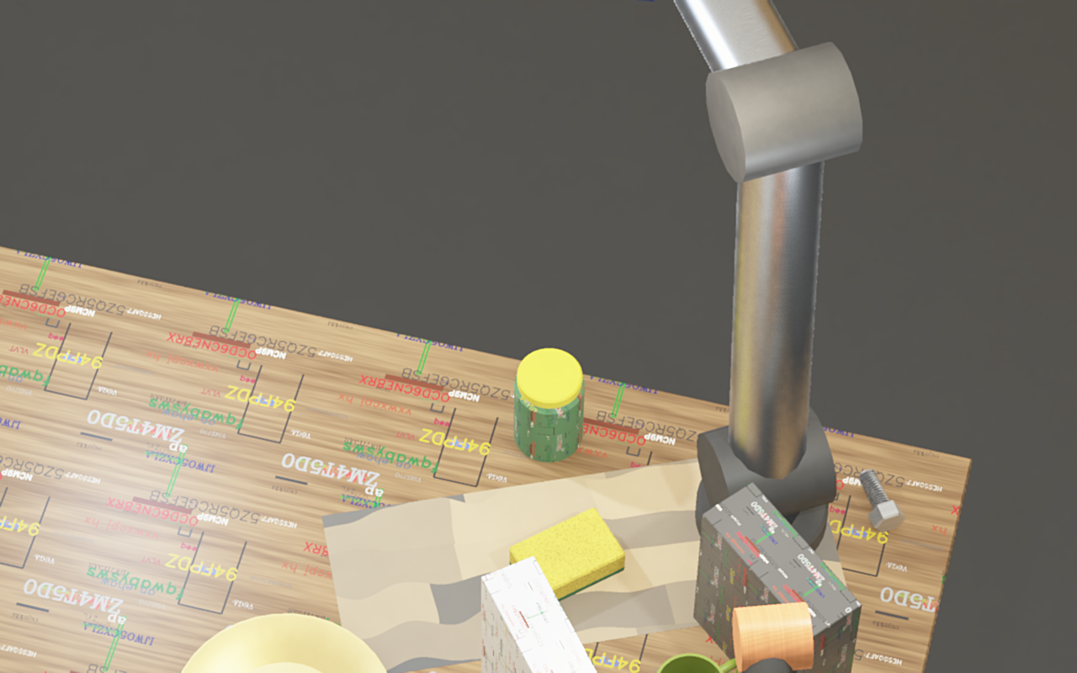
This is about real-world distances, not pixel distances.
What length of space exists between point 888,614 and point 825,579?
0.242 m

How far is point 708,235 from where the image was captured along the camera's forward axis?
211.17 inches

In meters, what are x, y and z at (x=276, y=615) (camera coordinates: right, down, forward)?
(-0.274, 0.291, 4.193)

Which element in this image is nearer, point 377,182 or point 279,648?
point 279,648

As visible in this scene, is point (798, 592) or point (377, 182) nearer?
point (798, 592)

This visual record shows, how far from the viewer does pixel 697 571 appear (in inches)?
162.97

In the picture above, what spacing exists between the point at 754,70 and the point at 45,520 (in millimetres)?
1011

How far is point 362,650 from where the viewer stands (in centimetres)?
417.3

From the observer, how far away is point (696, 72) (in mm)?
5514

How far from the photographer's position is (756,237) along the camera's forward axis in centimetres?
385.5

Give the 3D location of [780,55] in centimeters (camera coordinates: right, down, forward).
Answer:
(22.6, -26.3, 375.7)

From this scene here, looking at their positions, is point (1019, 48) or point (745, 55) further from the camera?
point (1019, 48)

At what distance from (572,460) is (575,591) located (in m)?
0.166

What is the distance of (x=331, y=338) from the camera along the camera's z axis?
441.0cm

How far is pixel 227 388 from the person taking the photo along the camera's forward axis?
437.3cm

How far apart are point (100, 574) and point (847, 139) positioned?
1003 millimetres

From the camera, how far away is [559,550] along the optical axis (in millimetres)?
4225

